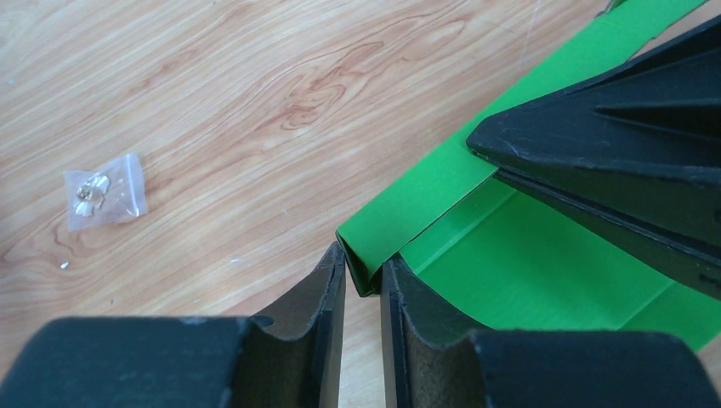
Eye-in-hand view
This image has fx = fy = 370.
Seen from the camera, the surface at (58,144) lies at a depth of 25.3 cm.
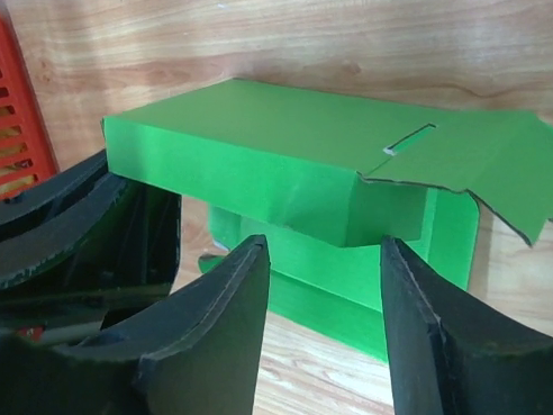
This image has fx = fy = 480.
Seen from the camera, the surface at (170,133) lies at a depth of 18.1 cm.
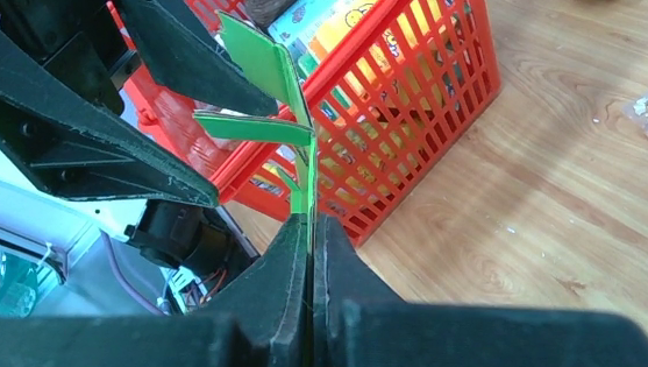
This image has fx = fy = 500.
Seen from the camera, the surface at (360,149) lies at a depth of 46.4 cm.
